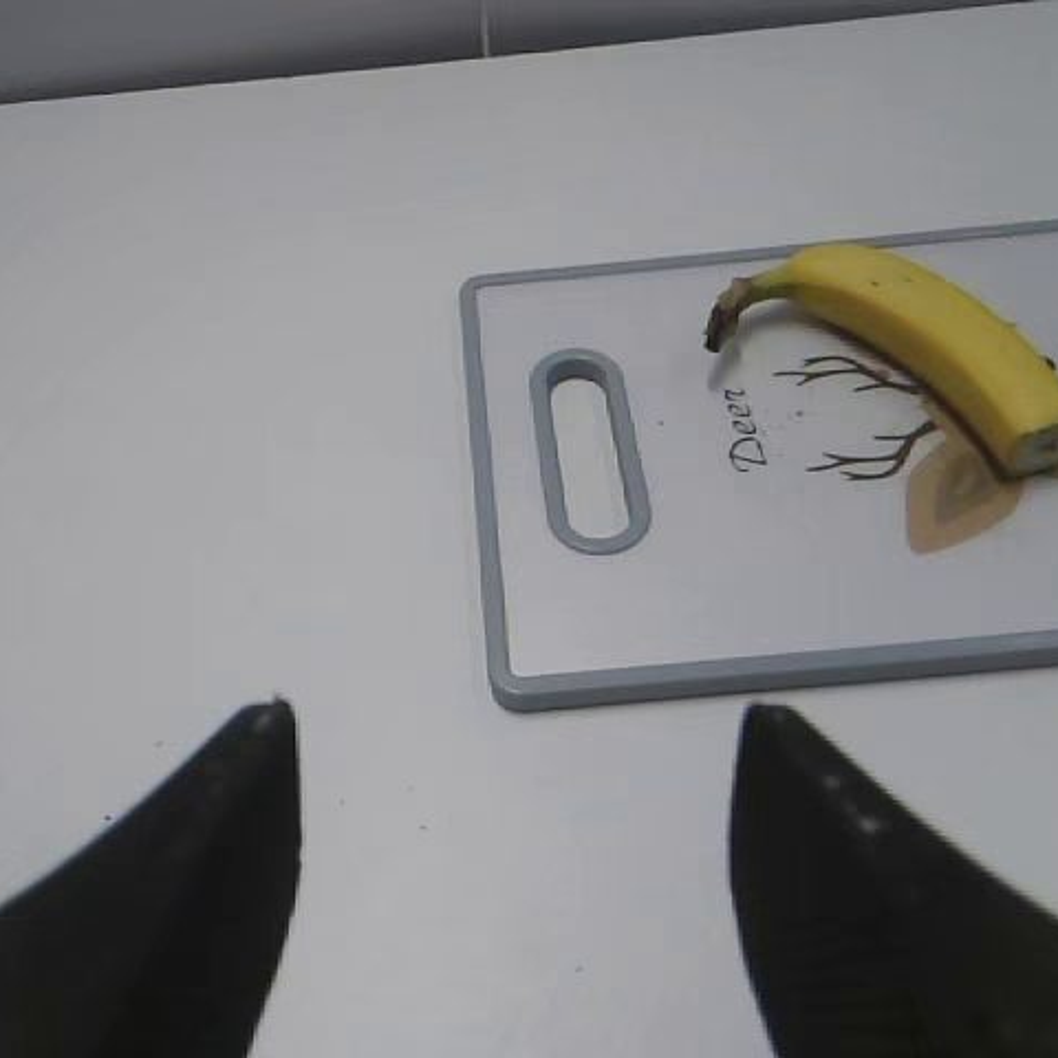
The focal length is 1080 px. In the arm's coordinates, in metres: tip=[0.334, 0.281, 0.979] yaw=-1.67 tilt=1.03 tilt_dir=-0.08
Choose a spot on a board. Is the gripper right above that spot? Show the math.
Board: pixel (821, 653)
Spot straight below the gripper: below the picture
Gap right in the picture ≈ 0.104 m
Gap up in the picture ≈ 0.141 m
Picture right, in the arm's axes = (cos(yaw), sin(yaw)) = (cos(-1.67), sin(-1.67)) = (-0.099, -0.995)
Picture up, in the arm's axes = (-sin(yaw), cos(yaw)) = (0.995, -0.099)
Move = gap right · picture right + gap up · picture up = 0.104 · (-0.099, -0.995) + 0.141 · (0.995, -0.099) = (0.130, -0.117) m
Target = tip + move = (0.334, 0.281) + (0.130, -0.117) = (0.464, 0.164) m
Length of the move = √(0.130² + (-0.117)²) = 0.175 m
Lined up (within 0.02 m)? 0.175 ≥ 0.02, so no
